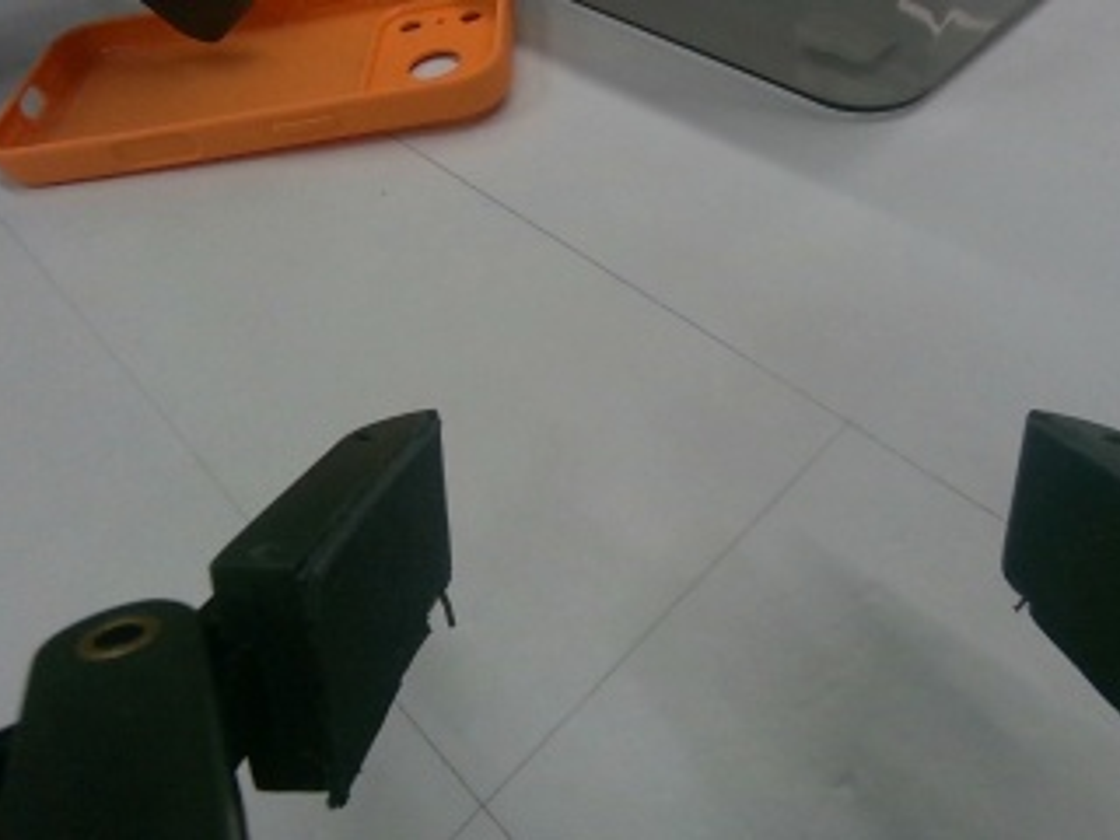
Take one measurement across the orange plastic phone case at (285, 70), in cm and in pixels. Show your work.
Physical size ≈ 15.6 cm
Opposite edges: (3, 113), (512, 37)
Apparent size = √((512 - 3)² + (113 - 37)²) = 515 px
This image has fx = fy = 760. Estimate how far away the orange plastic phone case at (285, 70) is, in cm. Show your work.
Depth = focal length · physical size / apparent size = 760 · 15.6 / 515 = 23.0 cm
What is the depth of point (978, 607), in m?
0.13
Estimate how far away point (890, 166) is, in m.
0.19
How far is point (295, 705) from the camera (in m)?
0.06
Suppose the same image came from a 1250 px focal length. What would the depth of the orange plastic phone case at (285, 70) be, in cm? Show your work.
Depth = focal length · physical size / apparent size = 1250 · 15.6 / 515 = 37.9 cm
